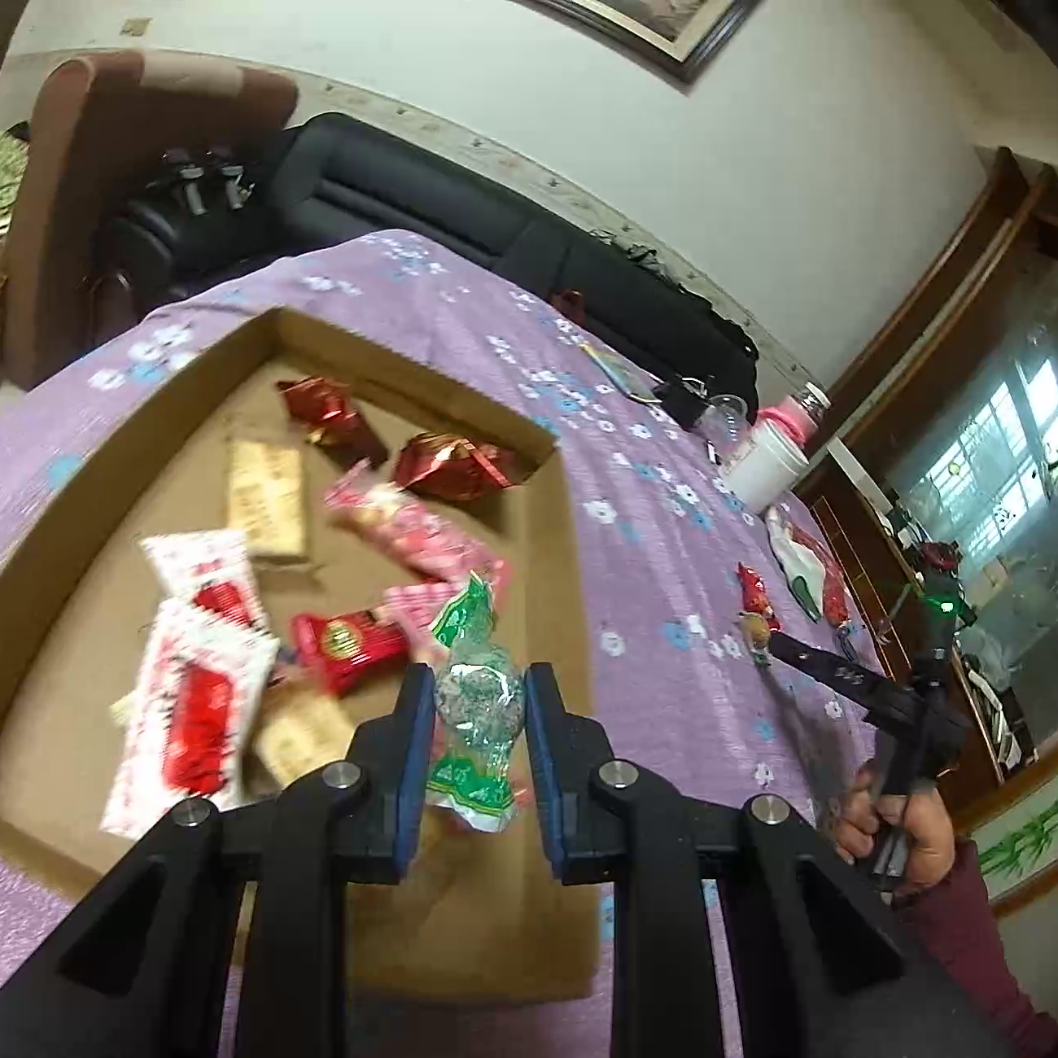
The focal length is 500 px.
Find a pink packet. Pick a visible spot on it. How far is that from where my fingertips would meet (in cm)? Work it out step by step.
Where the fingertips would meet: pixel (478, 677), depth ≈ 13.1 cm
Pink packet: pixel (382, 512), depth ≈ 22.5 cm
Ahead = object depth - fingertip depth = 22.5 - 13.1 = 9.4 cm
Right of the fingertips ≈ -4.4 cm
Down from the fingertips ≈ -5.0 cm
Total distance = √(ahead² + right² + down²) = √(9.4² + (-4.4)² + (-5.0)²) = 11.5 cm
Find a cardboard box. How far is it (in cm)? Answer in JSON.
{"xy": [504, 946], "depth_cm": 13.7}
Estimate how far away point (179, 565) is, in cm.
13.8
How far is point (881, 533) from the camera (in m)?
1.061
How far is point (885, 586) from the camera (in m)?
0.984
